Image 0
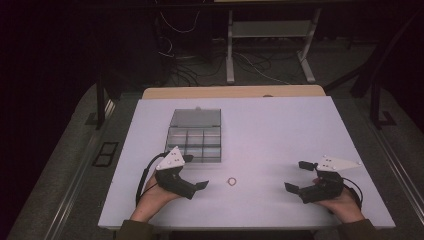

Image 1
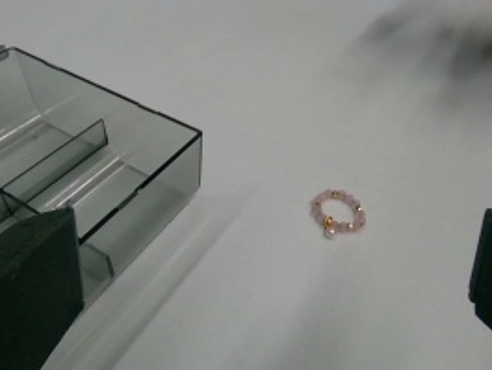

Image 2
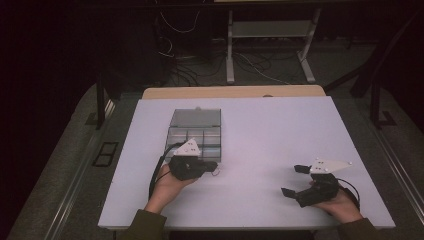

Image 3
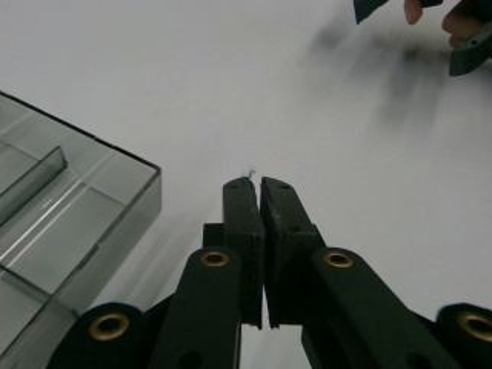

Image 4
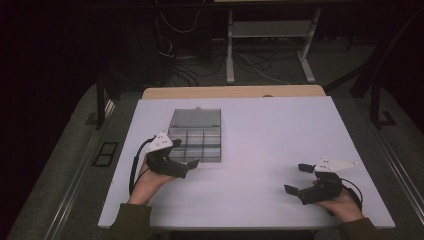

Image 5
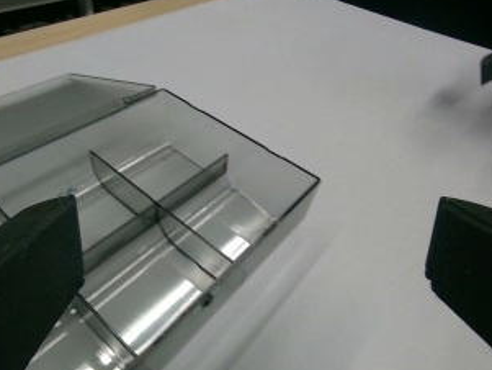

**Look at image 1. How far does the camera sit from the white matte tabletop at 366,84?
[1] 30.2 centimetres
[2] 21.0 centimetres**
[1]

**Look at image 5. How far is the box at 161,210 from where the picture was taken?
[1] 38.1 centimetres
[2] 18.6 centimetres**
[2]

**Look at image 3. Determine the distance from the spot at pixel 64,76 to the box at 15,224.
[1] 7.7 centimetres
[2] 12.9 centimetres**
[2]

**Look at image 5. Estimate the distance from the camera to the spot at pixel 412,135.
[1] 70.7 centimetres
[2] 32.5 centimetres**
[2]

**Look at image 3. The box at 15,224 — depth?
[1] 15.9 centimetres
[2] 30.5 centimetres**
[1]

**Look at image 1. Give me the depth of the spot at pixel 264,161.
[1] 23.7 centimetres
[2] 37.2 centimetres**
[1]

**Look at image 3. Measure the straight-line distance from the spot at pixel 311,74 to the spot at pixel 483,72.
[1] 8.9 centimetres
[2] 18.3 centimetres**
[2]

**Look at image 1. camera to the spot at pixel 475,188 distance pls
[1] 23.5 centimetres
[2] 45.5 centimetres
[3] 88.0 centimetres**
[1]

